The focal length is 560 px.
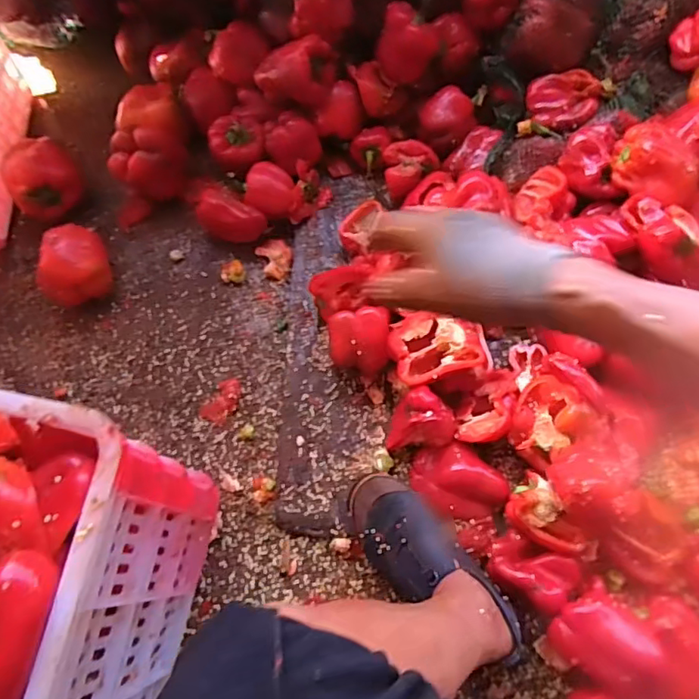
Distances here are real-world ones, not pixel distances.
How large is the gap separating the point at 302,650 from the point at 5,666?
0.743ft

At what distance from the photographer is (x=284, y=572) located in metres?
0.642

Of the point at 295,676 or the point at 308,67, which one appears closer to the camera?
the point at 295,676

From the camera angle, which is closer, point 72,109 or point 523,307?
point 523,307

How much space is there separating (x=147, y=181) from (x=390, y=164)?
1.122 feet

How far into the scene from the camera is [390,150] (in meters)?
0.779

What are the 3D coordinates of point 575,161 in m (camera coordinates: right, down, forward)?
(0.287, -0.239, 0.708)

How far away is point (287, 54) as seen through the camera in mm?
733

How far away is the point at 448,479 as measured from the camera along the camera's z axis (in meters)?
0.640

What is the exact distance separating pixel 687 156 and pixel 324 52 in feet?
1.548

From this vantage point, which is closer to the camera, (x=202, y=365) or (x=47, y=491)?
(x=47, y=491)

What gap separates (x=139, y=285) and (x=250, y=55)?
0.366m

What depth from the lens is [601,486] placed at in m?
0.553

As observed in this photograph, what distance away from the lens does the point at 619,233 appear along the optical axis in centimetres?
64.8

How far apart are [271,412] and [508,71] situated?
0.560 meters

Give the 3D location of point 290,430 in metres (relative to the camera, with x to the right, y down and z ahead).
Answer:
(-0.074, 0.101, 0.696)

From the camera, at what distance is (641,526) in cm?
62.6

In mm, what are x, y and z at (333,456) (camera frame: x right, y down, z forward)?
(-20, 130, 677)

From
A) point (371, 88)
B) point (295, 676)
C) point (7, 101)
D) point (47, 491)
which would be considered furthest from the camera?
point (7, 101)

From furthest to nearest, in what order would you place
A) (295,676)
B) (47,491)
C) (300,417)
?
(300,417)
(47,491)
(295,676)

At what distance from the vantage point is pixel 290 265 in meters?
0.782

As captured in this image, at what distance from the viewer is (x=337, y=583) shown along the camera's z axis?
639 mm

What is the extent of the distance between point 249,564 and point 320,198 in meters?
0.502
